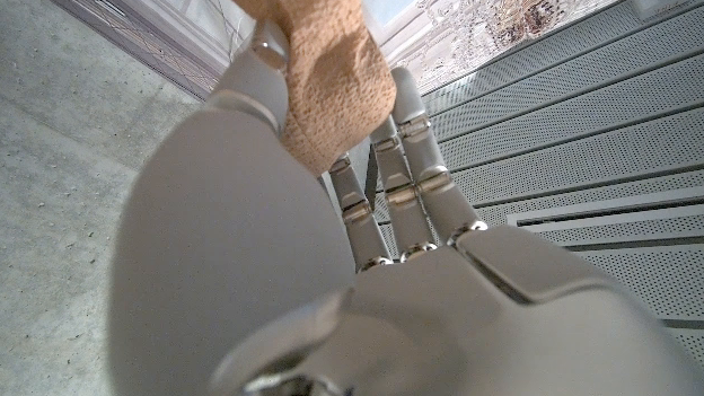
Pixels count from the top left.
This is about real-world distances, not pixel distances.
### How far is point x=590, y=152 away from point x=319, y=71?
I'd say 47.1 inches.

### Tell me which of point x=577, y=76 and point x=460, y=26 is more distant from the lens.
point x=577, y=76

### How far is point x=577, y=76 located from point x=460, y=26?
Estimated: 40.5 inches.

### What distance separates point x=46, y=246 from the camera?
Roughly 19.8 inches.

